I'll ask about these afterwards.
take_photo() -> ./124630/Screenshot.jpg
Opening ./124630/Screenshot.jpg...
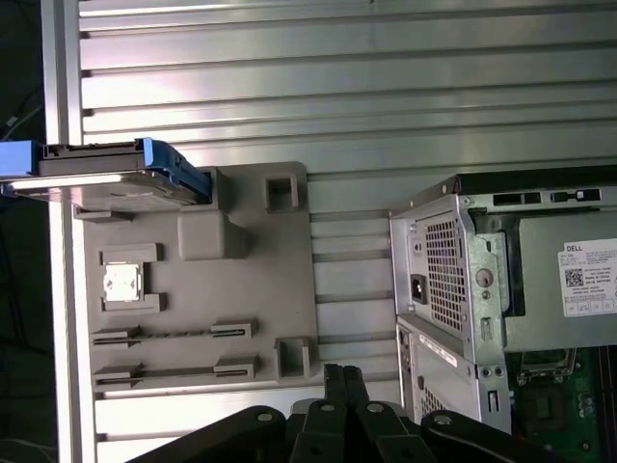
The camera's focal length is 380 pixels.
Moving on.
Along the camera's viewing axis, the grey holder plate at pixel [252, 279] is 36 cm out.
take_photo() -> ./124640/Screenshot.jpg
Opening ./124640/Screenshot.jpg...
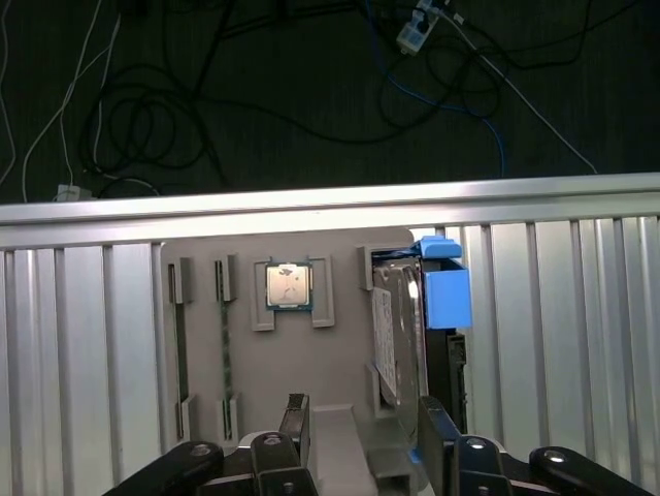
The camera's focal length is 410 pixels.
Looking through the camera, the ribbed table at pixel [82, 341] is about 33 cm away.
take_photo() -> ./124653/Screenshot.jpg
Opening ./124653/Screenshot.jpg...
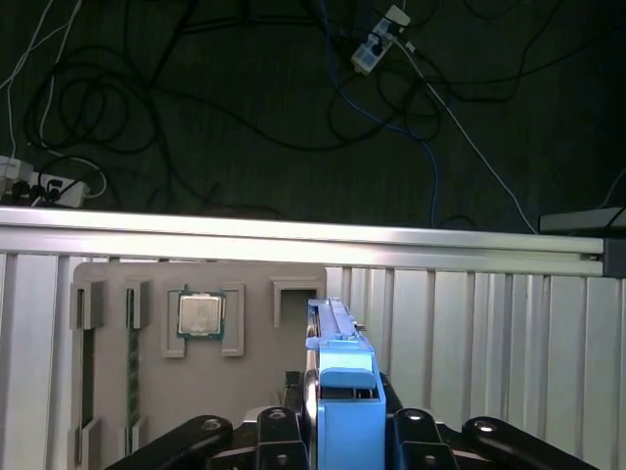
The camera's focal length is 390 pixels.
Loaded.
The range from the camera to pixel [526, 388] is 36 cm.
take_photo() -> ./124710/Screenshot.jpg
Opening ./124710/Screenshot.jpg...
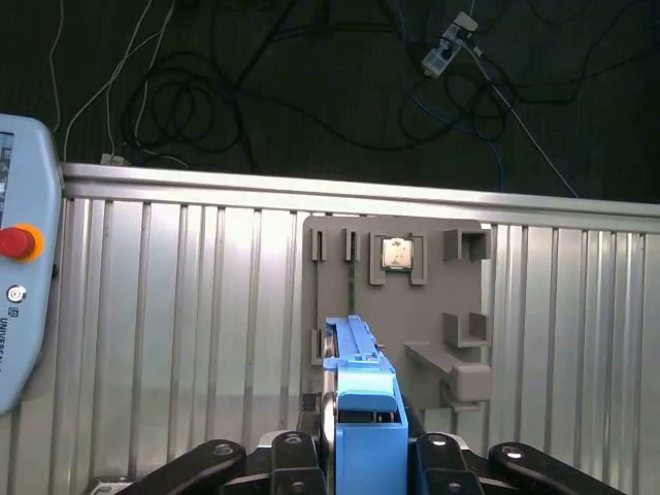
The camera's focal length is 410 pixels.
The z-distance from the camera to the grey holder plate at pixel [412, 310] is 46 cm.
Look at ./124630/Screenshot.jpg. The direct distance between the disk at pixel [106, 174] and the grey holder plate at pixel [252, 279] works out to 18 cm.
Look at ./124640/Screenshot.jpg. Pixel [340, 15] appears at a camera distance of 113 cm.
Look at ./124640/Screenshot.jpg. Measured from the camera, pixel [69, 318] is 33 cm away.
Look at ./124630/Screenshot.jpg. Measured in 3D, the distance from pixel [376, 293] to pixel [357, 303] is 2 cm.
